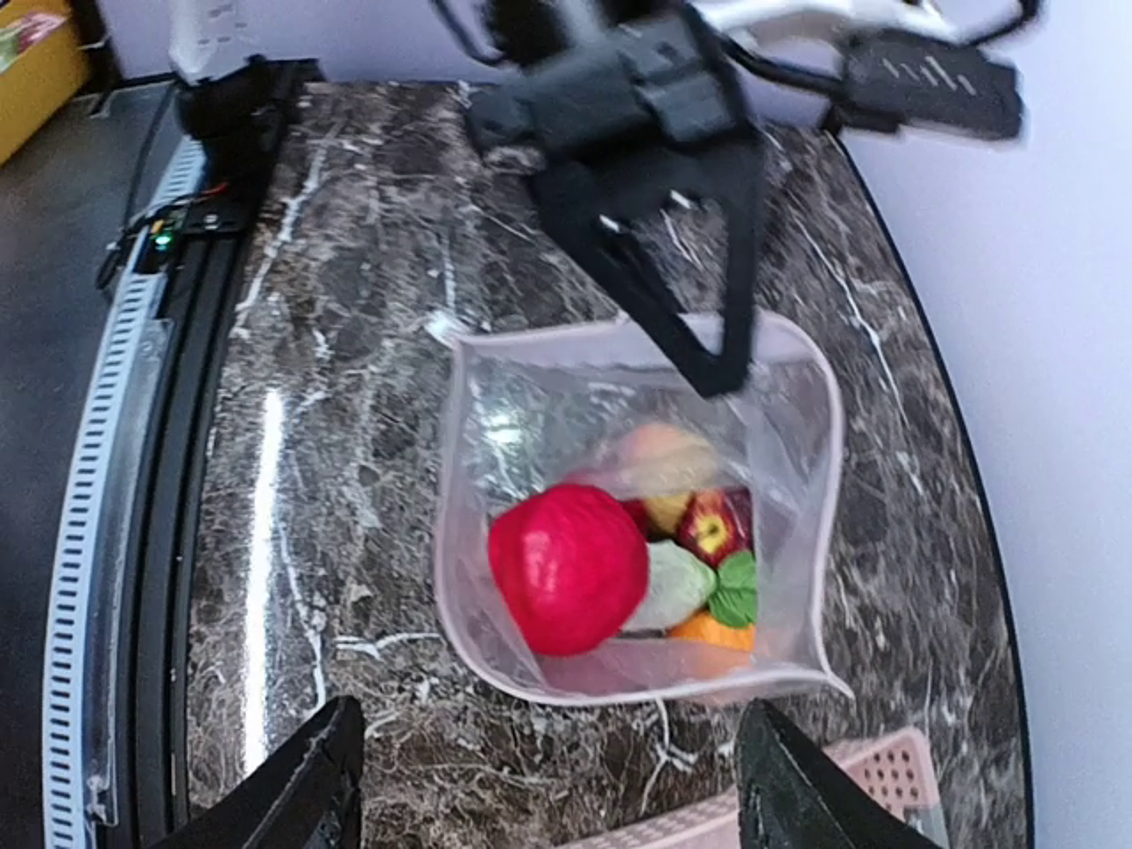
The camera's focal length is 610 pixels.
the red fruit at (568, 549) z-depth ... 246 mm
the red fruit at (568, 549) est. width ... 65 mm
